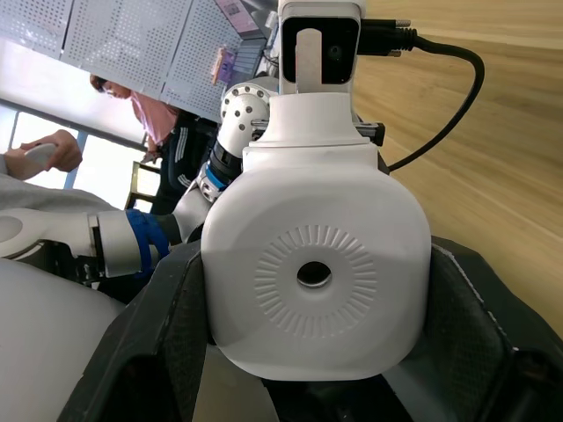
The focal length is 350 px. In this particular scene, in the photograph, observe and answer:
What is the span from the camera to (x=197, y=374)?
77mm

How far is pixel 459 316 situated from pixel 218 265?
0.054 meters

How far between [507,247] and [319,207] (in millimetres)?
283

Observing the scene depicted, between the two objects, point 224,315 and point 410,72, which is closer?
point 224,315

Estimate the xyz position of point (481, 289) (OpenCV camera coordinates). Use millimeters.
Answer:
(38, 15, 65)

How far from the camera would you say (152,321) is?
6.2 centimetres

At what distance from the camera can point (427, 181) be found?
1.240ft

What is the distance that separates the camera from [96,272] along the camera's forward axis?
311mm

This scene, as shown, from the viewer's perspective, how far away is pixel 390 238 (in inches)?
3.12

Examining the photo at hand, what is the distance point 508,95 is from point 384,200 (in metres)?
0.333

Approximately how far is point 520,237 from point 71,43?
1.536 meters

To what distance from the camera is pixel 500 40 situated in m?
0.348

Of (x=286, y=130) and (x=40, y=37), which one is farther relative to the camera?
(x=40, y=37)

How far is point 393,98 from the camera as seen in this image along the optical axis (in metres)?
0.457

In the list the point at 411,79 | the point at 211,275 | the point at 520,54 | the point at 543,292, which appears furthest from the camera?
the point at 411,79

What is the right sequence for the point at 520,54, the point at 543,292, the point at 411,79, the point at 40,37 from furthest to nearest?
the point at 40,37 > the point at 411,79 > the point at 520,54 > the point at 543,292

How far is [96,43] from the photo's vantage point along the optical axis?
1.275 metres

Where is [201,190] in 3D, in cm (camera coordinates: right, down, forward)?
(-8.4, -2.4, 35.5)

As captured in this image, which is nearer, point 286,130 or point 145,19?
point 286,130

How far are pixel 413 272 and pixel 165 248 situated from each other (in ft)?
0.976

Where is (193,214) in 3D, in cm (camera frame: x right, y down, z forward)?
(-9.2, 0.0, 35.4)

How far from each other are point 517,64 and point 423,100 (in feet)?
0.339

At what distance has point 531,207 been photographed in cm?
28.3
